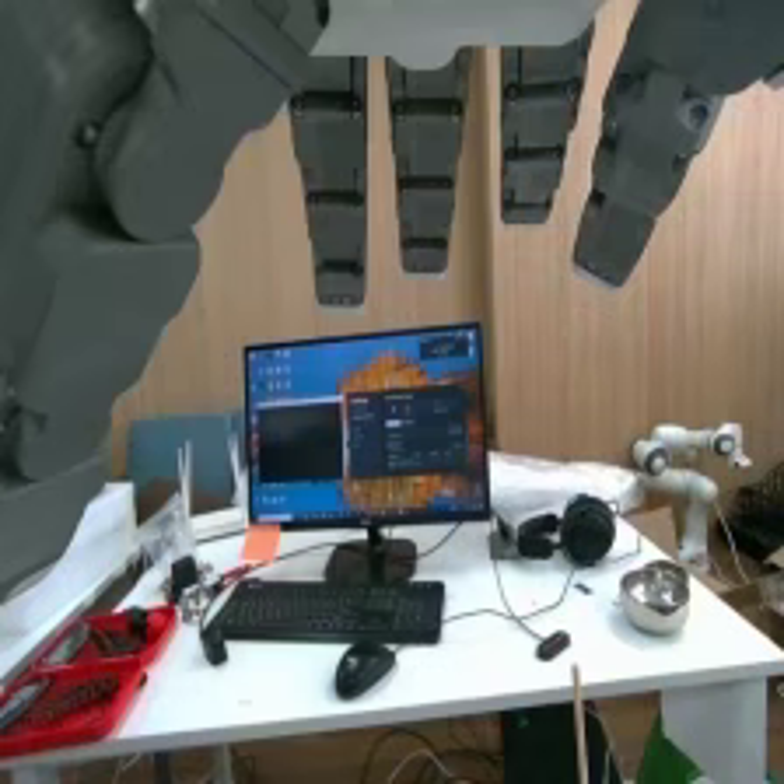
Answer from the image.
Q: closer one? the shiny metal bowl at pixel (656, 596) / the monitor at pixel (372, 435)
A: I'd say the shiny metal bowl.
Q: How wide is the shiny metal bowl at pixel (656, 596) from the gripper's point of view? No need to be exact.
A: Looks like 11cm.
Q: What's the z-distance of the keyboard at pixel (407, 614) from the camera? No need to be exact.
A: About 89cm.
